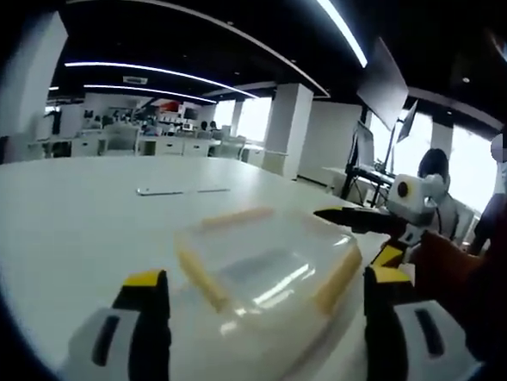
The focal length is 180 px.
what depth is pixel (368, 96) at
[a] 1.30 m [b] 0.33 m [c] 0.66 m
c
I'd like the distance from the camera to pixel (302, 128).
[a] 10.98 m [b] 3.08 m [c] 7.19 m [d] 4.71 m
d
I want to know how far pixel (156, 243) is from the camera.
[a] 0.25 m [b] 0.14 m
a
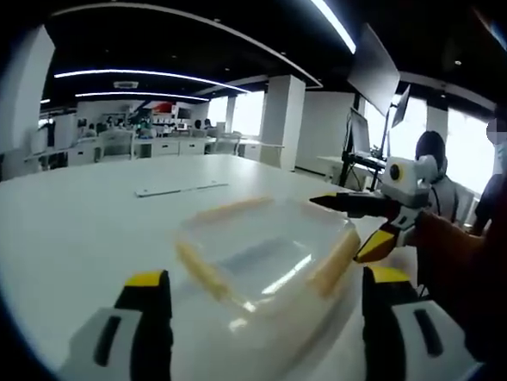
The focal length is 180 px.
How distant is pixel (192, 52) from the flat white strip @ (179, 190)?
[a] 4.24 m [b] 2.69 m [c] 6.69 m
a
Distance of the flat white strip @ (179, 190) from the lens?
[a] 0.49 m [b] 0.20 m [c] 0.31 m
a
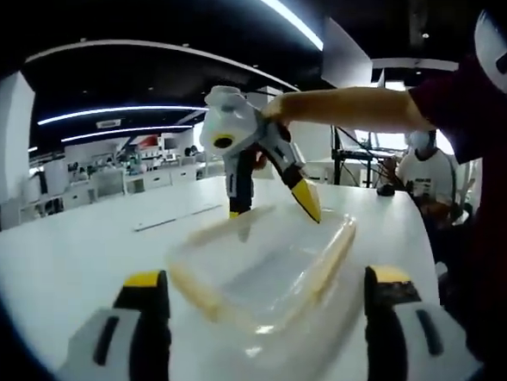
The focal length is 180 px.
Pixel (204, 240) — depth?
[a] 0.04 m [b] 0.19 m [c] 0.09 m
b
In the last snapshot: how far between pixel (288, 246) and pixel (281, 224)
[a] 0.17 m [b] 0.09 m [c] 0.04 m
c
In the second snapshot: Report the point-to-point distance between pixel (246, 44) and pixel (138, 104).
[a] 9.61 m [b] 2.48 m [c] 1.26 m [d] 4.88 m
d
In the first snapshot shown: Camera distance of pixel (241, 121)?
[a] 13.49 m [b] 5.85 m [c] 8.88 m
b
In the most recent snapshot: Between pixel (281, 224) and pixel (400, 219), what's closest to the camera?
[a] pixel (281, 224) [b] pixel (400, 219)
a
